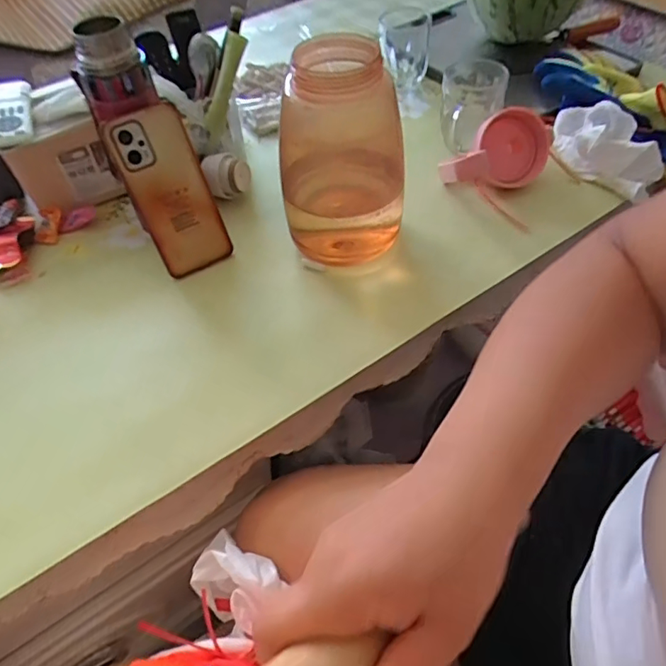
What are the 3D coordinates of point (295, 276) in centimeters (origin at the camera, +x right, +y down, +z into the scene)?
(-4.0, -6.0, 55.8)

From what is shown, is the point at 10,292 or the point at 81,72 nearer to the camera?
the point at 81,72

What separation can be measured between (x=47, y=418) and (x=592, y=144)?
65.6 centimetres

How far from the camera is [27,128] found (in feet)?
1.910

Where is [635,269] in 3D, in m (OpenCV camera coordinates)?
(0.173, -0.036, 0.299)

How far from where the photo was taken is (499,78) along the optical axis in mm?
622

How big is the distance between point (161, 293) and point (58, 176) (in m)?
0.211

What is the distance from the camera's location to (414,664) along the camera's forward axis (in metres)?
0.203

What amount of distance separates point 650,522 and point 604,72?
0.676 meters

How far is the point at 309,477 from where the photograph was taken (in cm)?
47.9

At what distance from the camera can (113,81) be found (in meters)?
0.498

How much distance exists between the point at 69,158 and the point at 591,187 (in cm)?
62.2

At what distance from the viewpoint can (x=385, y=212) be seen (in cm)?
51.9

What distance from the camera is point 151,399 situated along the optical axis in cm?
46.2

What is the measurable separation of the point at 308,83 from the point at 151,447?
33.2cm

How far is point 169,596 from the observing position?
0.574 meters

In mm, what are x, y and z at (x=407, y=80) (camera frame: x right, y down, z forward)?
(117, -396, 820)

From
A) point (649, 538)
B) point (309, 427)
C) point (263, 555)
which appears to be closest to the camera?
point (649, 538)

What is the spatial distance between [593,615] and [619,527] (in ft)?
0.211

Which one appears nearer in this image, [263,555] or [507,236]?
[263,555]

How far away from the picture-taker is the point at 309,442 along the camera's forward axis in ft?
1.642

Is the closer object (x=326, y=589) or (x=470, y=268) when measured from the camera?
(x=326, y=589)

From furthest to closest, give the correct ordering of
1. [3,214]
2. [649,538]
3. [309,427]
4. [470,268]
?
1. [3,214]
2. [470,268]
3. [309,427]
4. [649,538]
